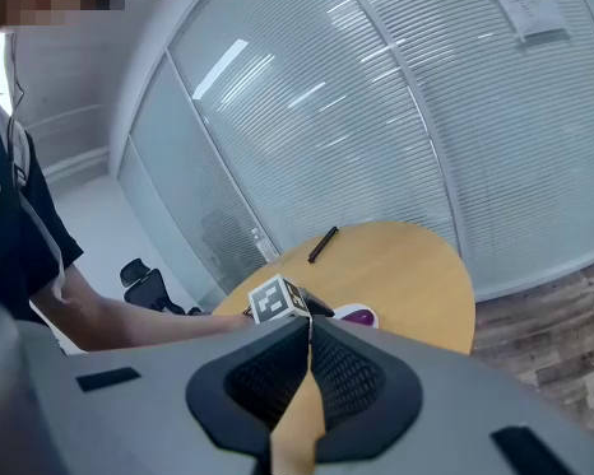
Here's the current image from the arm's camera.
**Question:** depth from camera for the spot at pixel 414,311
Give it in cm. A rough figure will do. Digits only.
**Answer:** 36

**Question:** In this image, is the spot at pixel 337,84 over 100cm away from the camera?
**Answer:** no

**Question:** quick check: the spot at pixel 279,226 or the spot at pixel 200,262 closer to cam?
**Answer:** spot at pixel 279,226

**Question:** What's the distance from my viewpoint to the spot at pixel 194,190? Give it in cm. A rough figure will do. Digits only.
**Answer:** 141

